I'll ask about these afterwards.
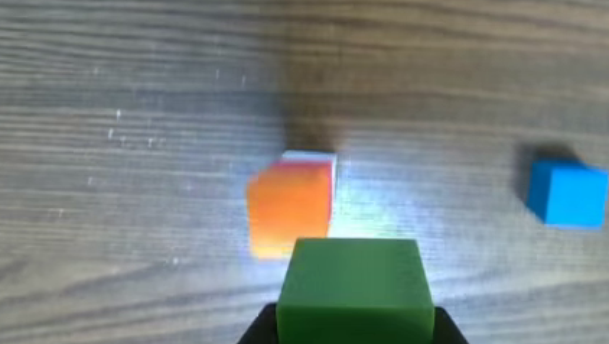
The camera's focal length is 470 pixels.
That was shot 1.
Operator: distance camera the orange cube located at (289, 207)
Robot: That's 6.8 inches.
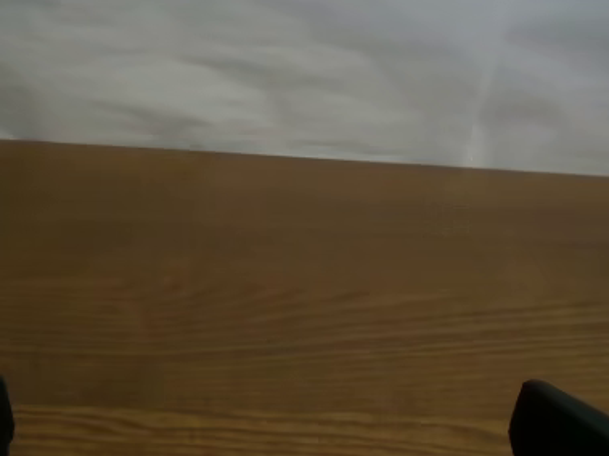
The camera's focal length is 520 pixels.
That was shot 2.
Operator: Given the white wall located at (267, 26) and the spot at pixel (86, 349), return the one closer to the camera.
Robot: It's the spot at pixel (86, 349).
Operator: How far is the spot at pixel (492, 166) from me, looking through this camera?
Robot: Roughly 26.7 inches.
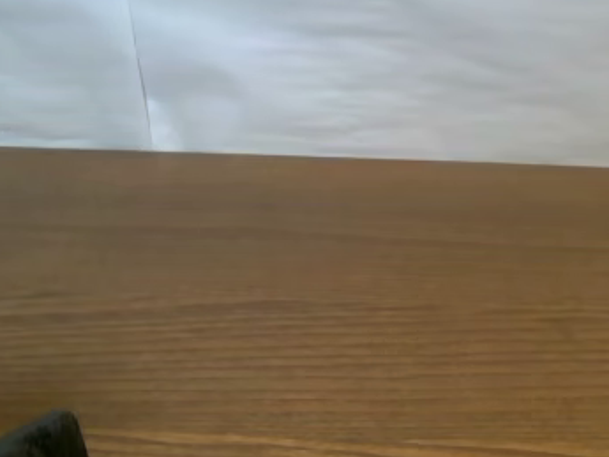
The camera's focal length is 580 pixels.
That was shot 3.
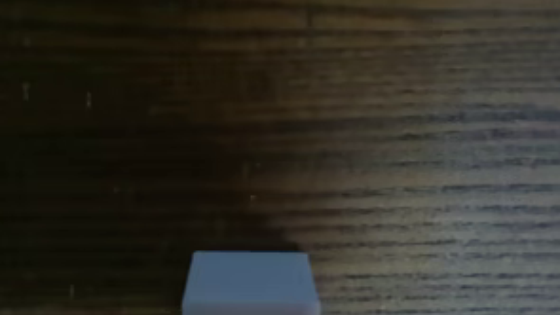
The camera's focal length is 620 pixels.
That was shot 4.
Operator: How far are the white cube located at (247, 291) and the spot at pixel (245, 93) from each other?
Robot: Around 1.6 inches, point to point.
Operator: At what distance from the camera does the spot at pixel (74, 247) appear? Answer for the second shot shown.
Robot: The spot at pixel (74, 247) sits about 16.9 inches away.
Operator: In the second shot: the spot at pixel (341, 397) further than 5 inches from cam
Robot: yep
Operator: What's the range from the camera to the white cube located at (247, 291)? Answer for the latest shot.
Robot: I'd estimate 4.6 inches.
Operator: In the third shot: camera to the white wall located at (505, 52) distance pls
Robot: Close to 22.4 inches.
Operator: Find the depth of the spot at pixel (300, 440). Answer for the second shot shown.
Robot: It's 11.7 inches away.
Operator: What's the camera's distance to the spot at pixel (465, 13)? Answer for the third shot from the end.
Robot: About 22.8 inches.
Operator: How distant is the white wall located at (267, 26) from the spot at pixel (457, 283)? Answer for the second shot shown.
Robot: Straight line: 13.2 inches.
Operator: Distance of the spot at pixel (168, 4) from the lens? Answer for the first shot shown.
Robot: Depth: 9.2 inches.
